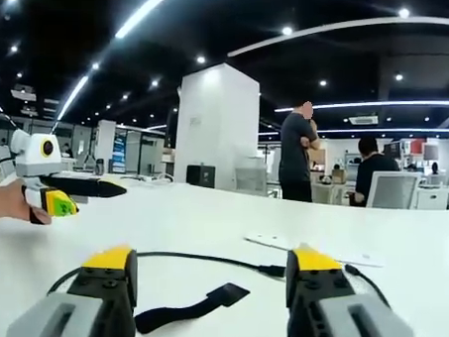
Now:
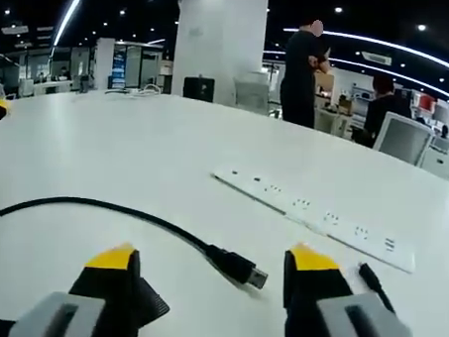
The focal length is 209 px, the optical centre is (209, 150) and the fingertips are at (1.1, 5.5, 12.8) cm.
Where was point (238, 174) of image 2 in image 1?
[262, 236]
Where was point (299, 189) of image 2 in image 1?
[305, 239]
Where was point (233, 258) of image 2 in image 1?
[275, 267]
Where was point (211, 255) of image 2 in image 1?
[262, 269]
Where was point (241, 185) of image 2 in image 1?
[266, 242]
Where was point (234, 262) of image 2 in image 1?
[276, 268]
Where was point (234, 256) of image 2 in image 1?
[275, 266]
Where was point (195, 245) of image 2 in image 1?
[251, 268]
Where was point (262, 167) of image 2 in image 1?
[276, 230]
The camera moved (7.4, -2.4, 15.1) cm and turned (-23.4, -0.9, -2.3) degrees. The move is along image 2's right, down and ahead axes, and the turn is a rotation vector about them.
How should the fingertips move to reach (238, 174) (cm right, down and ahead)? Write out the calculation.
Match in image 1: (262, 236)
Lens distortion: too large to triangulate
Estimated depth ≈ 29.6 cm
Right of the camera = (x − centre x) × depth / focal length = (238 − 209) × 29.6 / 209 = 4.1 cm
Down from the camera = (y − centre y) × depth / focal length = (174 − 150) × 29.6 / 209 = 3.4 cm
Offset = (right, down, depth) − fingertips = (4.1, 3.4, 29.6) − (1.1, 5.5, 12.8) = (3.0, -2.1, 16.8) cm
Would closing now pinch that exact spot? no
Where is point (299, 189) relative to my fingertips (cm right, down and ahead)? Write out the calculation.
Match in image 1: (305, 239)
Lens distortion: too large to triangulate
Estimated depth ≈ 27.1 cm
Right of the camera ≈ 12.6 cm
Down from the camera ≈ 5.5 cm
Offset = (right, down, depth) − fingertips = (12.6, 5.5, 27.1) − (1.1, 5.5, 12.8) = (11.5, 0.0, 14.3) cm
Would closing now pinch that exact spot? no
